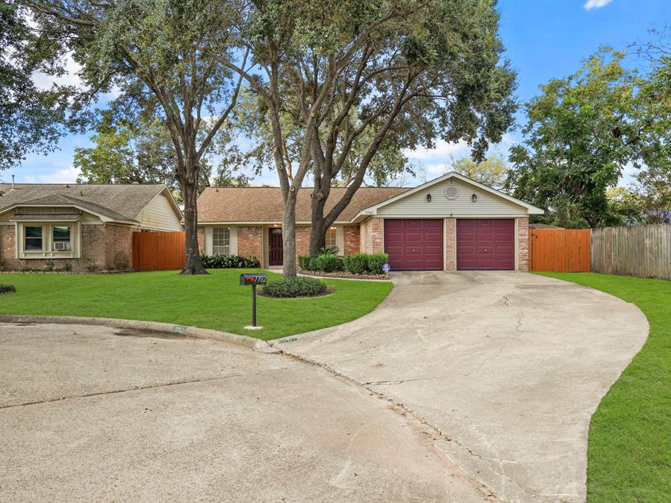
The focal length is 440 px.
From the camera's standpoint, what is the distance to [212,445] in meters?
3.56

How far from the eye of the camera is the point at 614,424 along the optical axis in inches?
147

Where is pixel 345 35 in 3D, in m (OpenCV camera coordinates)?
(0.25, -5.48, 11.25)

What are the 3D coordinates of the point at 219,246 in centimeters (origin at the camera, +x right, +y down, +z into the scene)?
(-675, -28, 2604)

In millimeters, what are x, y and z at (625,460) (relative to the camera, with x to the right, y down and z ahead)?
(2089, 1507, 3129)

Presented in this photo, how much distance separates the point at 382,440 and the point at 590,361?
3.58 m

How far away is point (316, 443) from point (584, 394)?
291cm

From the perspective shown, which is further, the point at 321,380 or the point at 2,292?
the point at 2,292

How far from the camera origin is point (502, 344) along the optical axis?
274 inches

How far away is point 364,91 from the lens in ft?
67.9

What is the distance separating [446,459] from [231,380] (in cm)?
291

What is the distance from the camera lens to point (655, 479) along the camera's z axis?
2.86m

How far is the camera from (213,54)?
12757mm

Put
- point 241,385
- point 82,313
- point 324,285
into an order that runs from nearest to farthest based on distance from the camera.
1. point 241,385
2. point 82,313
3. point 324,285

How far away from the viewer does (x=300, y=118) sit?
21.6m

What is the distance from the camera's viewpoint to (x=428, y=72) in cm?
1718

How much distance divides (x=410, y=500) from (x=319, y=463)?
30.1 inches

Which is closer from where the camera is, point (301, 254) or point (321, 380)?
point (321, 380)

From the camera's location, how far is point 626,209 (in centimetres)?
2624

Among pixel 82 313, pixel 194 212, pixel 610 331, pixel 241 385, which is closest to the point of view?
pixel 241 385

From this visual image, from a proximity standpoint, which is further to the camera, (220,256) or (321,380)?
(220,256)

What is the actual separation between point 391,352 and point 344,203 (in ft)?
45.6

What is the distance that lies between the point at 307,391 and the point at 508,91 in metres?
17.2
